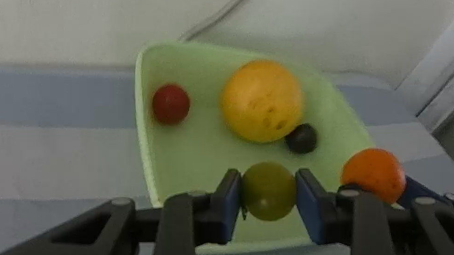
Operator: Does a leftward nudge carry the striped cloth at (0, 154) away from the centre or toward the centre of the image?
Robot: away from the centre
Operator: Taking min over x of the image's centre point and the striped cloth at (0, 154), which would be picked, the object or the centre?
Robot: the object
